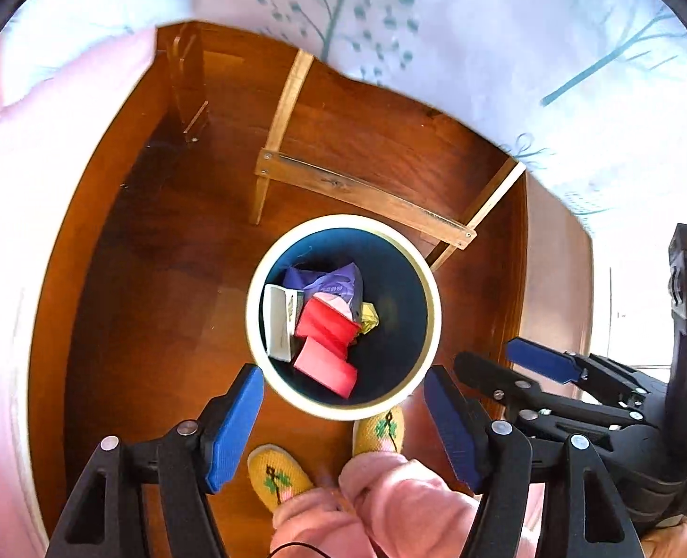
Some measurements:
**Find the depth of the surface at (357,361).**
I'd estimate 43.8 cm.

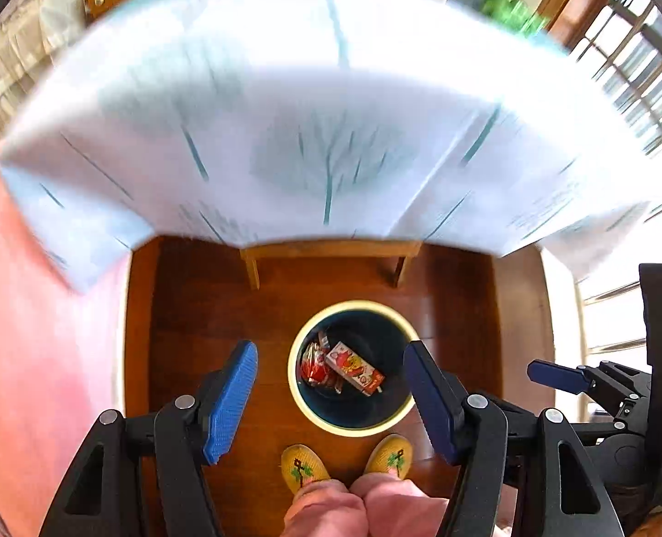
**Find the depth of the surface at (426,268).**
I'd estimate 84.9 cm.

